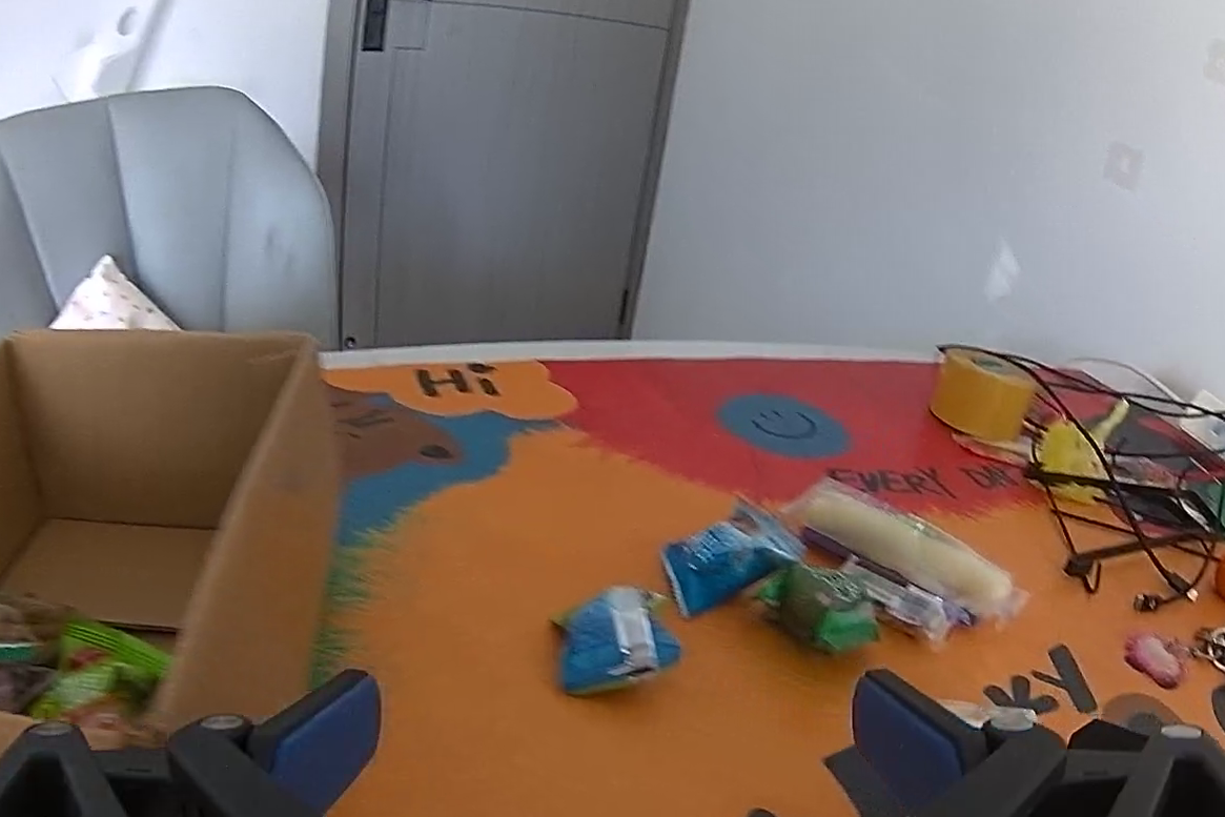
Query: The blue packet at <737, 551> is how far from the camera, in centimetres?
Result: 34.7 centimetres
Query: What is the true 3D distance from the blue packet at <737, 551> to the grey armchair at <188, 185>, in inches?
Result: 31.8 inches
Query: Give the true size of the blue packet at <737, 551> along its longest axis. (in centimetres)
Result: 5.9 centimetres
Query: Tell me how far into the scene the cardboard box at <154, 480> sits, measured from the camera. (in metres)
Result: 0.311 metres
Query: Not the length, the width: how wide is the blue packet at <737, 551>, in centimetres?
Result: 3.2 centimetres
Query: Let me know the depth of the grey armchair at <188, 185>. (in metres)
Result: 0.775 metres
